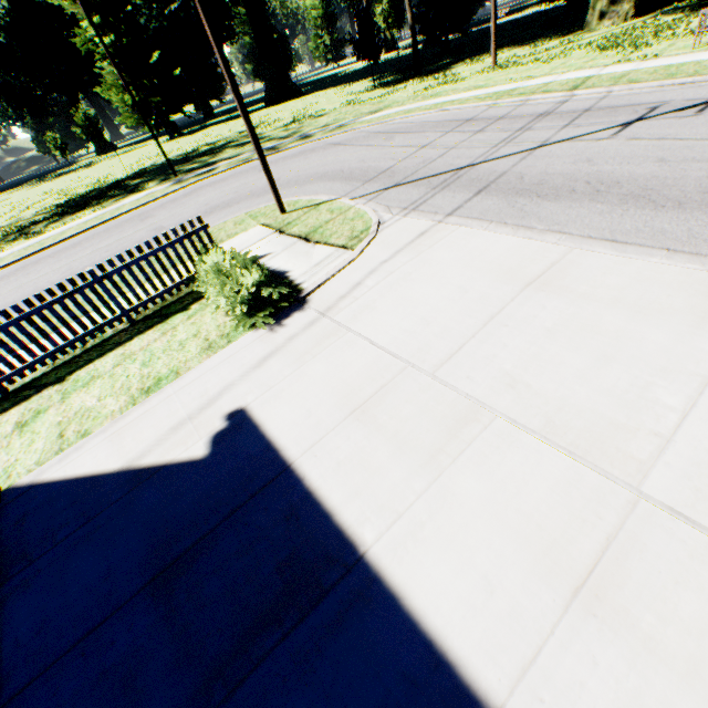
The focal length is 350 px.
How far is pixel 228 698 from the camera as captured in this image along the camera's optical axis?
2.51 m

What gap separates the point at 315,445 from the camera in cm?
395

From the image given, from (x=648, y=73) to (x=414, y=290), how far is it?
12485 millimetres

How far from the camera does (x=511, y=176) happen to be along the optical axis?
317 inches

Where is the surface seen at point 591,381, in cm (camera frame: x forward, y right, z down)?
(360, 241, 28)

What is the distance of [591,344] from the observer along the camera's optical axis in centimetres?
392

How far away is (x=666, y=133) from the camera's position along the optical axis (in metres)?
7.63

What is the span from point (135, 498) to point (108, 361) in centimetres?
364

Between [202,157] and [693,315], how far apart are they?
28.6 metres

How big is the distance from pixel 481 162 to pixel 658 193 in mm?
4452

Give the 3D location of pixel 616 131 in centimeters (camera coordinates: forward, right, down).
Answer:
(846, 628, -533)

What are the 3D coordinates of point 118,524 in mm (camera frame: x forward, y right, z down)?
(3846, -2554, 1857)

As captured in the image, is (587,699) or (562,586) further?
(562,586)

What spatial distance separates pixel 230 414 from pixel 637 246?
613 cm

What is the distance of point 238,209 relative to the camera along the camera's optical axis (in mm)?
12062

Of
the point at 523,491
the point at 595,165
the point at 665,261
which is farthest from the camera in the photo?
the point at 595,165

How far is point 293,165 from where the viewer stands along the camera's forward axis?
15000 mm

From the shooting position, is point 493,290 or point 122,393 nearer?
point 493,290

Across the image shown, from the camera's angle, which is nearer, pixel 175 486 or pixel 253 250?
pixel 175 486

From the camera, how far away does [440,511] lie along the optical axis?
10.1 feet

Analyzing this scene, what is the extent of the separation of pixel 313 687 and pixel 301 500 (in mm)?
1378

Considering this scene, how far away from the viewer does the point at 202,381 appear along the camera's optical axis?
5383mm

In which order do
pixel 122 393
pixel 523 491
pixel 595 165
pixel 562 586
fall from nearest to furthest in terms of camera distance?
pixel 562 586
pixel 523 491
pixel 122 393
pixel 595 165
